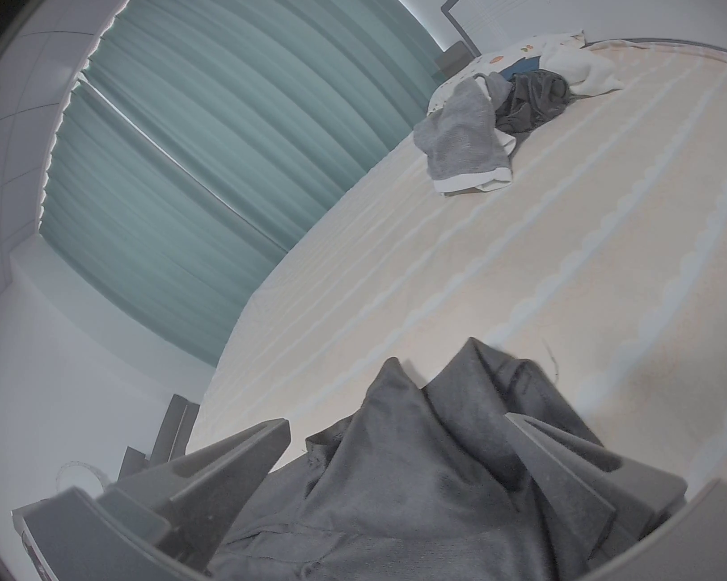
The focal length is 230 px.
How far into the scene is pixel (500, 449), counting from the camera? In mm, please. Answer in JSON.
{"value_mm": 104}

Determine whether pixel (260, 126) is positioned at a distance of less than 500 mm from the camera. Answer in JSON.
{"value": false}

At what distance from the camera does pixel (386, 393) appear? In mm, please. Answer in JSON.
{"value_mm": 191}

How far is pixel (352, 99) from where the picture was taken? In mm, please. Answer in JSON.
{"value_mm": 1179}

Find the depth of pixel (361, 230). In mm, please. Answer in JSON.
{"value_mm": 558}

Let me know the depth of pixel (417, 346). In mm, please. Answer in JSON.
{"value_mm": 213}

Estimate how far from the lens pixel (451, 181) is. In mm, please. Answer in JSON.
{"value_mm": 328}

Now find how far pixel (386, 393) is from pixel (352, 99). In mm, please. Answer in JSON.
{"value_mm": 1586}

